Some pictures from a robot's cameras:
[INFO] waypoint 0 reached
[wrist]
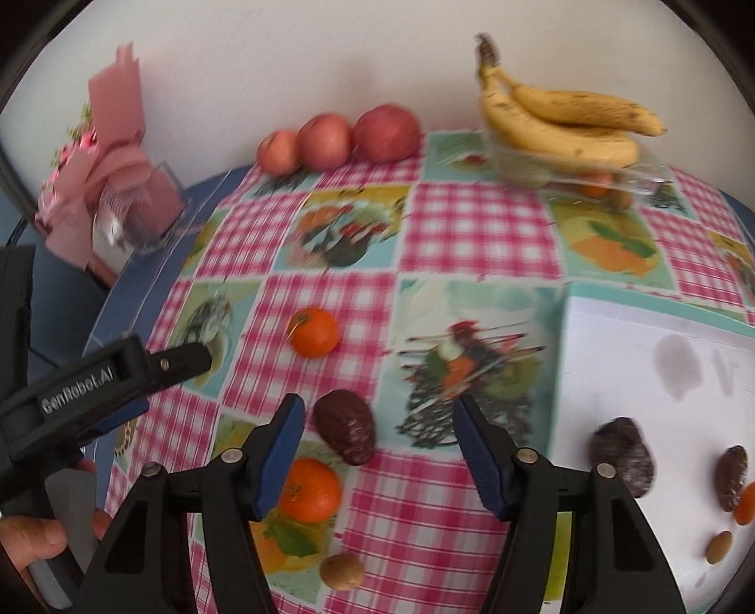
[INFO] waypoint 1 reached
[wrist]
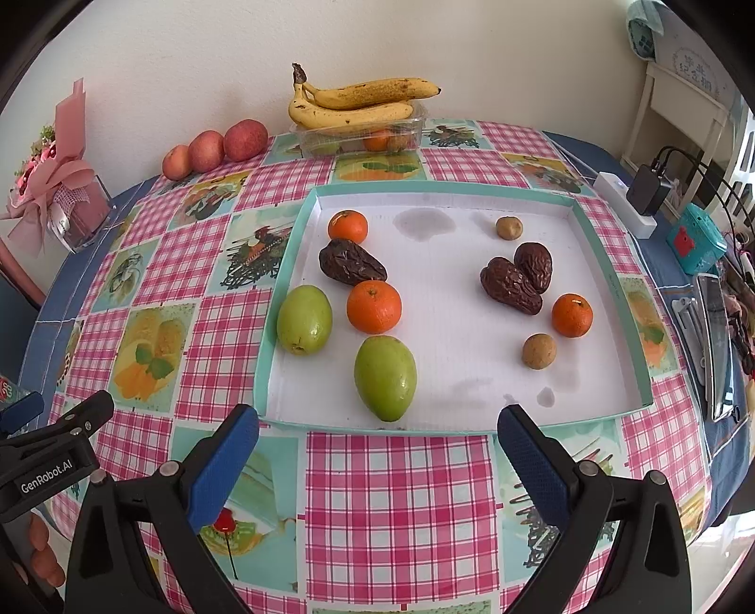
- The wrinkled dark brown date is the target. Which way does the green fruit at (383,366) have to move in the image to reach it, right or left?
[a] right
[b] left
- [a]
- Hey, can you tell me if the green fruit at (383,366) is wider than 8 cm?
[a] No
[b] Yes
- [a]
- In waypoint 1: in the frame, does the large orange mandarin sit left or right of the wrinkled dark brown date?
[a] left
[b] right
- [a]
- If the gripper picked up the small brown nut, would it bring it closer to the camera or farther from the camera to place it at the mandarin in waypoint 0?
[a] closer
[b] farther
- [b]
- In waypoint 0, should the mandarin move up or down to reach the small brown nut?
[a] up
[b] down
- [b]
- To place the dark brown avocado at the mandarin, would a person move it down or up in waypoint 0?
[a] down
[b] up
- [b]
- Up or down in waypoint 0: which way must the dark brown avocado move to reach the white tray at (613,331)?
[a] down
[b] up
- [b]
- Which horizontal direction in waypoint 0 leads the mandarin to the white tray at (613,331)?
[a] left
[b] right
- [b]
